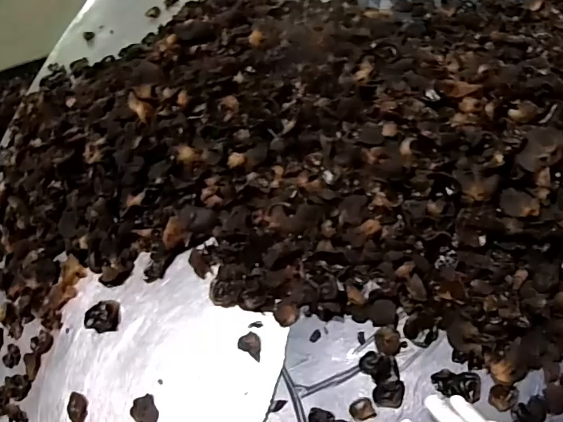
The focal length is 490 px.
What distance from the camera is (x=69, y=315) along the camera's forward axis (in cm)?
70.1

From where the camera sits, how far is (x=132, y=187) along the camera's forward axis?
727mm

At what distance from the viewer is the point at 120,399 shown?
61.4 cm

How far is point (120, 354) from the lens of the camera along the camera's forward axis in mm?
644

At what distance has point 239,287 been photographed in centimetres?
59.9

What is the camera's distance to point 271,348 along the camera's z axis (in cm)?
58.0

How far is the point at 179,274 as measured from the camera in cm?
67.8

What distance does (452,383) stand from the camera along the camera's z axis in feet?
1.623
